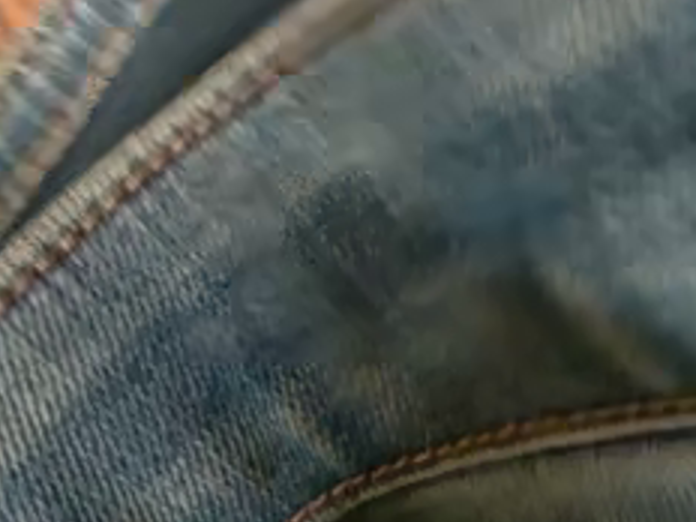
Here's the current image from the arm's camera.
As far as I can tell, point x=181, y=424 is 0.102 m from the camera.
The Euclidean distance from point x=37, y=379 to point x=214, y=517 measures 0.023 m.
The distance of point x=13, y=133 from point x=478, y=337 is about 0.050 m.
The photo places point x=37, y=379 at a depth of 0.099 m.
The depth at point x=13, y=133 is 0.096 m.
